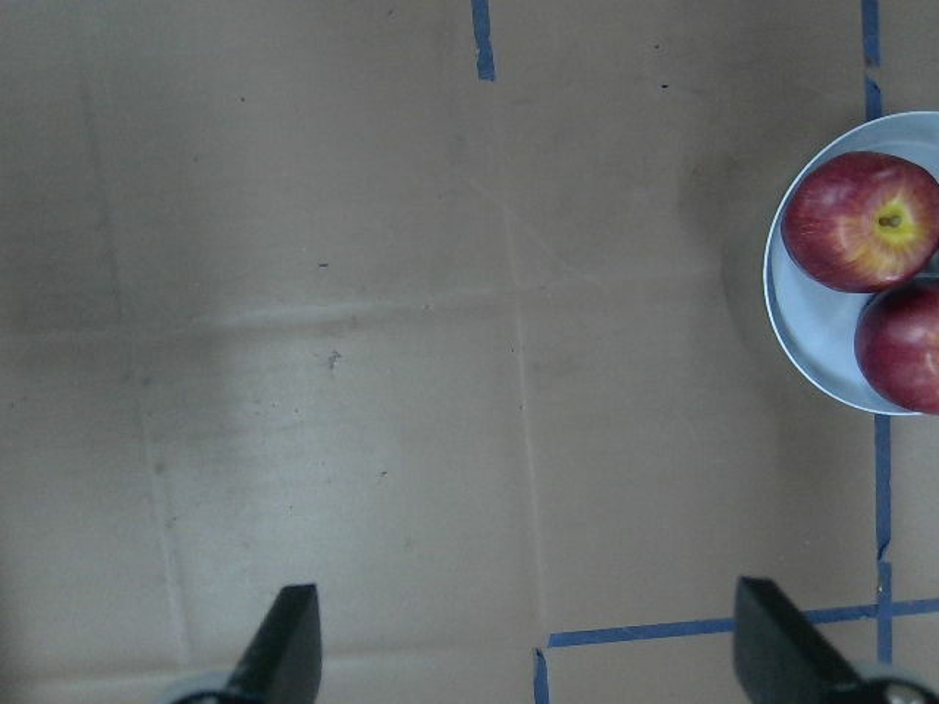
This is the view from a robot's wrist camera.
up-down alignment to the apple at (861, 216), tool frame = 11cm up
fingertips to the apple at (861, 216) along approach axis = 21cm
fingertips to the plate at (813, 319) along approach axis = 28cm
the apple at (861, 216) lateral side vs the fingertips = Right
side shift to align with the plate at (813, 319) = 20cm right
